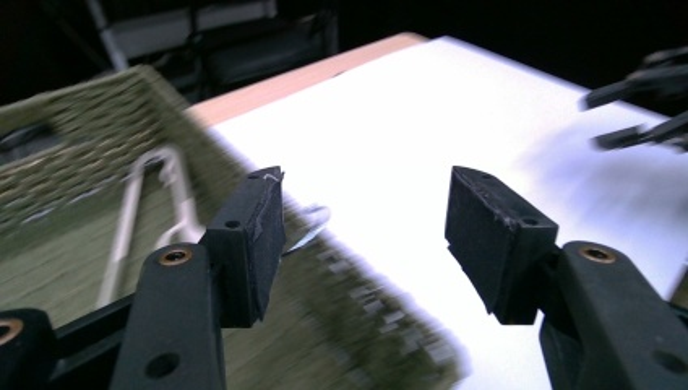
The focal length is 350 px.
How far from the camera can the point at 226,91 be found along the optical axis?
1104 millimetres

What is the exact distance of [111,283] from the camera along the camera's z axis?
0.303m

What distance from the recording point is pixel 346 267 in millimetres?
198

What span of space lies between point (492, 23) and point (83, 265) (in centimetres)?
110.8

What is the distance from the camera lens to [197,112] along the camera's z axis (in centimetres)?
51.9

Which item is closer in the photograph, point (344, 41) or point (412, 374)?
point (412, 374)

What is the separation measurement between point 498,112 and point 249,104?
0.379 meters

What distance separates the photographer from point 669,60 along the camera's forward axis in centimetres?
33.8

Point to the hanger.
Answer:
(129, 223)

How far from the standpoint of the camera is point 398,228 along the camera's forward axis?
0.361 metres

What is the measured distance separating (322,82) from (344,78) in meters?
0.041

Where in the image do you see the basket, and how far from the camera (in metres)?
(80, 114), 0.327 metres

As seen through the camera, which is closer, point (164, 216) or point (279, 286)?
point (279, 286)

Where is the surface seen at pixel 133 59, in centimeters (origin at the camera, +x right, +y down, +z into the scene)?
(-87.5, -56.6, 146.3)

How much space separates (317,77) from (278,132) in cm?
18.9

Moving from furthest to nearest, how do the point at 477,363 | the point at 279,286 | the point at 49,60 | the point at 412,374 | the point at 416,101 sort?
the point at 49,60, the point at 416,101, the point at 279,286, the point at 477,363, the point at 412,374

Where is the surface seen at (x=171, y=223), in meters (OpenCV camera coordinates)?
(-0.173, 0.030, 0.355)

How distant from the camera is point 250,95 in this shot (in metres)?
0.563

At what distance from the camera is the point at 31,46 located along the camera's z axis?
1371mm
